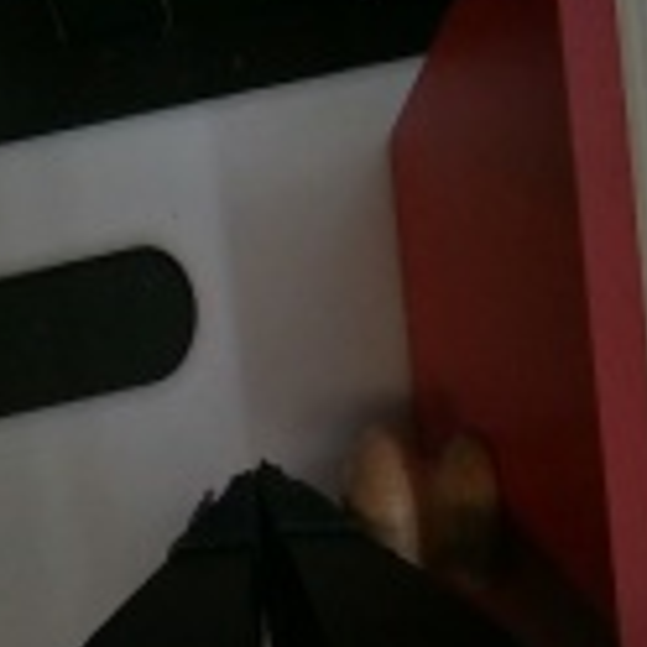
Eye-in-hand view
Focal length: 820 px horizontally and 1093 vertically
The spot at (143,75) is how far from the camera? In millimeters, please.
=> 168 millimetres, roughly.
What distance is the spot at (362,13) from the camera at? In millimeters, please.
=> Somewhere near 177 millimetres.
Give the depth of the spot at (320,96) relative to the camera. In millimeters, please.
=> 174 millimetres.
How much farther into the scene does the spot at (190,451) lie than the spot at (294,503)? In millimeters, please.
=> Something like 40 millimetres.
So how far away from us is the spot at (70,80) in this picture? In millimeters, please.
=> I'd estimate 165 millimetres.
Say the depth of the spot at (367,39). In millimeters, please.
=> Somewhere near 177 millimetres.
